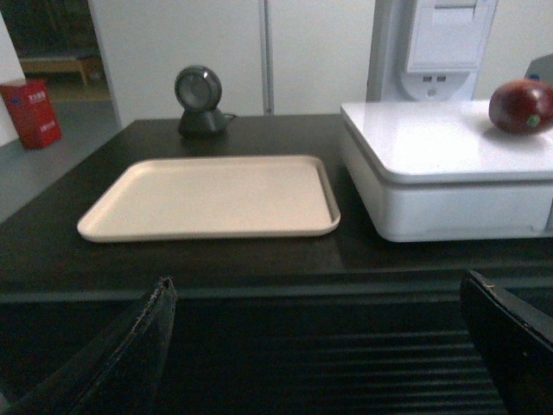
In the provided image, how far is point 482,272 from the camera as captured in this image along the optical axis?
1.106ft

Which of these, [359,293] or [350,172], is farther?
[350,172]

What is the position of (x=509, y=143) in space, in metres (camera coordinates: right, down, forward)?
(0.247, -0.078, 0.383)

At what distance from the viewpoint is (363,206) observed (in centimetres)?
44.0

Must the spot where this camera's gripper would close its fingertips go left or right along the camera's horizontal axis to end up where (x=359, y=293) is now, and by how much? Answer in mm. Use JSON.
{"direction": "right", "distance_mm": 64}

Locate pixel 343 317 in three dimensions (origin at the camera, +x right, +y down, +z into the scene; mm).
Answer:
(59, 104, 354)

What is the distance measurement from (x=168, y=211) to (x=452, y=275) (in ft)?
1.10

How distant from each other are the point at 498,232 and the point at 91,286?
400 mm

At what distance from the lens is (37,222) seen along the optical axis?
0.43 metres

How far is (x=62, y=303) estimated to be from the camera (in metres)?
0.34

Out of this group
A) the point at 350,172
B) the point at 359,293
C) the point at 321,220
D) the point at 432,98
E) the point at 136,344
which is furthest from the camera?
the point at 432,98

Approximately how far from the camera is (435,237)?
1.126ft

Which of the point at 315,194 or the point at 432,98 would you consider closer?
the point at 315,194

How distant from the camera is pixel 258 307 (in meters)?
0.34

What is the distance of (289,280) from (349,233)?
9.6 centimetres

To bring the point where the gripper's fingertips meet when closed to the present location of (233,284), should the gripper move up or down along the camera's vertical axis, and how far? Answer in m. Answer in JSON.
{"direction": "down", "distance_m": 0.044}

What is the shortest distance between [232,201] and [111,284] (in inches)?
7.10

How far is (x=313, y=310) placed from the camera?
0.35 m

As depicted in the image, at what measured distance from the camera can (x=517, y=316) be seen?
78 mm

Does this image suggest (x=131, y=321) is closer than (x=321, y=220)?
Yes

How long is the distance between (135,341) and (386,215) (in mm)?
295

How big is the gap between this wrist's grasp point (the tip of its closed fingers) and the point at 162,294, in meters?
0.04

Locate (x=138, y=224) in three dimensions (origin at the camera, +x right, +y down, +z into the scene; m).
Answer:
(-0.176, 0.011, 0.421)

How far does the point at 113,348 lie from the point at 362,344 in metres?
0.34

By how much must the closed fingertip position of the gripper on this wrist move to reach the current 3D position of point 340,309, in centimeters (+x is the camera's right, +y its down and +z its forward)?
(4.7, 7.3, 24.9)

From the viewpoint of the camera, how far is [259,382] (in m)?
0.39

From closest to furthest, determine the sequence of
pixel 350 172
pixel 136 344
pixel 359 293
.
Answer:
pixel 136 344 → pixel 359 293 → pixel 350 172
